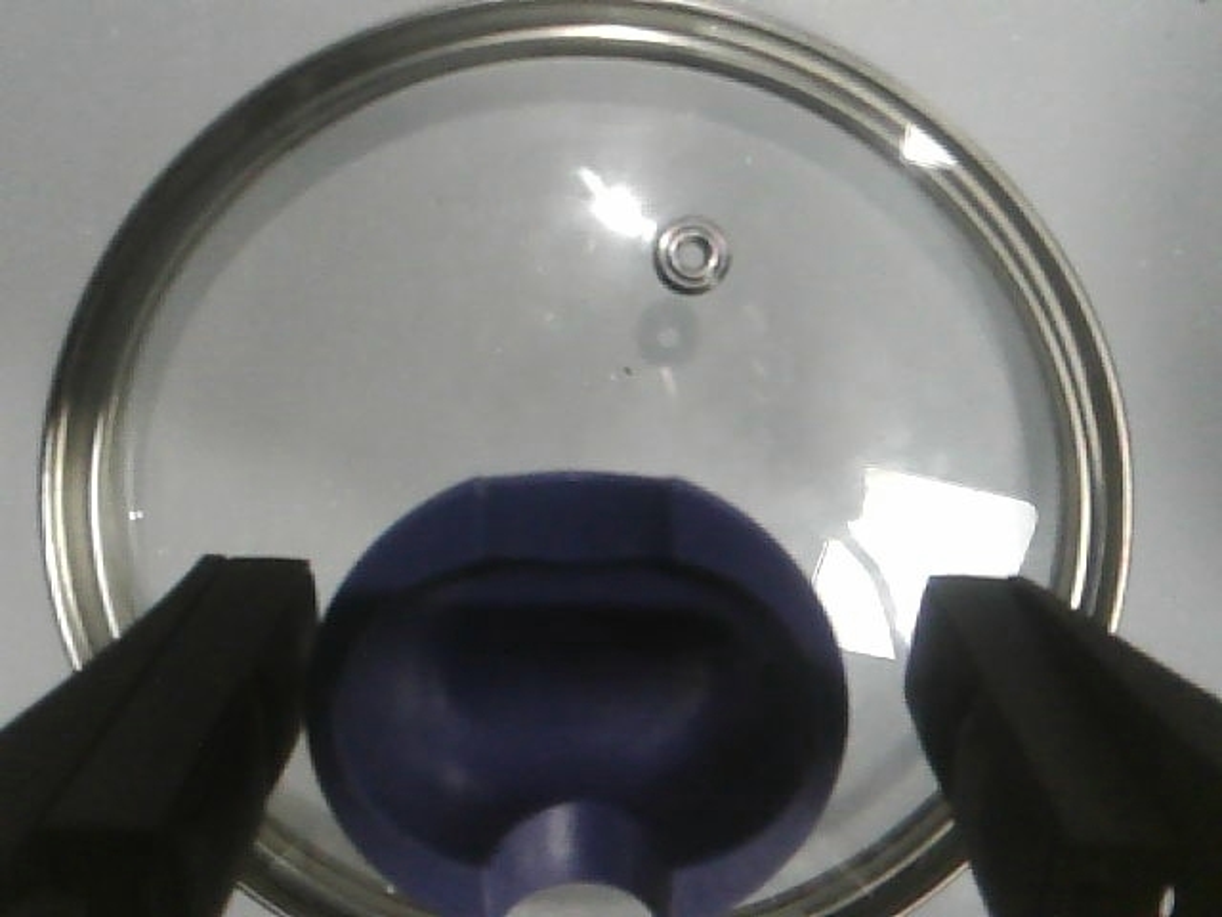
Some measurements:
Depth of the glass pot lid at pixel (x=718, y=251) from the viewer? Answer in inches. 5.7 inches
